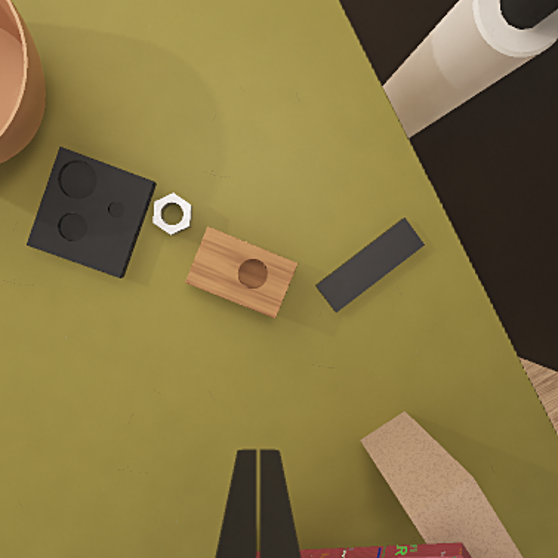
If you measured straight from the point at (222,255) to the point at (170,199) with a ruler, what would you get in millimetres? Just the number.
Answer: 69
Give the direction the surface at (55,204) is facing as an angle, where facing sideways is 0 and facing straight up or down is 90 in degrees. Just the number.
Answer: 90
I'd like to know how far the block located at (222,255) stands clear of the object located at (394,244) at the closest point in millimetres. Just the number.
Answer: 27
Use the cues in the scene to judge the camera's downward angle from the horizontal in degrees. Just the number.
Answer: 83
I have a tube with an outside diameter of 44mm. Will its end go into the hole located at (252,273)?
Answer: No
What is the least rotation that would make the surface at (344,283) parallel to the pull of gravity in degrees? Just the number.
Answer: 90
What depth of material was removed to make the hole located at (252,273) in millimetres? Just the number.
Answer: 17
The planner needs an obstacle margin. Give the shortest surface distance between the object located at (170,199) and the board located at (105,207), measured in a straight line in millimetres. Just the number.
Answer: 7
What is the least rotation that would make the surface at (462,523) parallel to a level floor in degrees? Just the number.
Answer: 0
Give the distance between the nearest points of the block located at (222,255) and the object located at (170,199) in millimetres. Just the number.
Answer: 16
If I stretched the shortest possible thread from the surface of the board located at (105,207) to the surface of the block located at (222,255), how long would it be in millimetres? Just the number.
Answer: 57
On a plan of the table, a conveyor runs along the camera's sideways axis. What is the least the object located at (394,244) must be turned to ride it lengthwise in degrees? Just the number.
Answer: 37
